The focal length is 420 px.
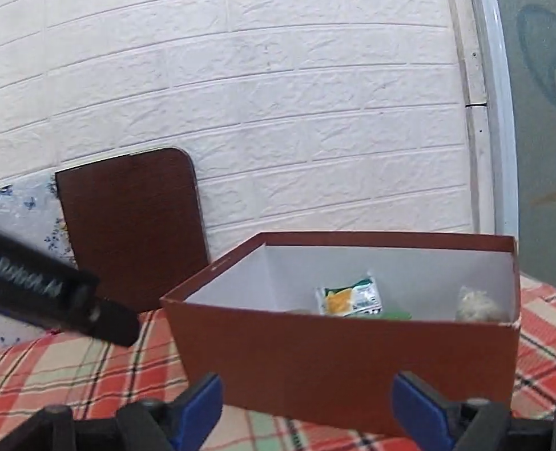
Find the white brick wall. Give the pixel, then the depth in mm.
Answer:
(245,61), 620 mm

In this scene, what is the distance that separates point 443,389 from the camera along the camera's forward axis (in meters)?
0.24

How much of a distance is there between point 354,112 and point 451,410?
0.62 meters

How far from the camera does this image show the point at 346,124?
2.173ft

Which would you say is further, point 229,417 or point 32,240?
point 32,240

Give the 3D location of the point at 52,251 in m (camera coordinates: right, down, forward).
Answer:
(-0.345, 0.029, 0.585)

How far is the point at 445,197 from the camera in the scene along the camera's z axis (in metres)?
0.71

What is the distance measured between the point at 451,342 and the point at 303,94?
498mm

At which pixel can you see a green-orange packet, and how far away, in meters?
(349, 296), 0.422 meters

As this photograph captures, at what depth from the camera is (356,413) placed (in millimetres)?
285

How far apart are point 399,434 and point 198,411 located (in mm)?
218

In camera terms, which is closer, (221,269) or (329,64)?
(221,269)

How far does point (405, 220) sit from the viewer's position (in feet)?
2.31

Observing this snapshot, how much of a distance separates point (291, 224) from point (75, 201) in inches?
13.28

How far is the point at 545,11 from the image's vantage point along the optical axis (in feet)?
2.18

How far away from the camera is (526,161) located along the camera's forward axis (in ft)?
2.31

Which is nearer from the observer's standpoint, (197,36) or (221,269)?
(221,269)

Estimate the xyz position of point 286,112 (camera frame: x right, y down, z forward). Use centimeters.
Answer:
(1.1, -17.6, 64.3)

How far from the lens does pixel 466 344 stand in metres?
0.23
